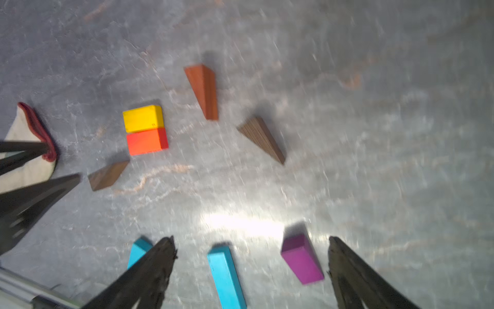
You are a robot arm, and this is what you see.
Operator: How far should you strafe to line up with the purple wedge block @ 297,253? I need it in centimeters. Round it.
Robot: 6 cm to the right
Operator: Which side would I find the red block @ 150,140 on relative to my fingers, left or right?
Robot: left
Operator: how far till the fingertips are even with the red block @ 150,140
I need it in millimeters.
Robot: roughly 162 mm
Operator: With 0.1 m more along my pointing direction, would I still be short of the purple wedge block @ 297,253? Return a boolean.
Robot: false
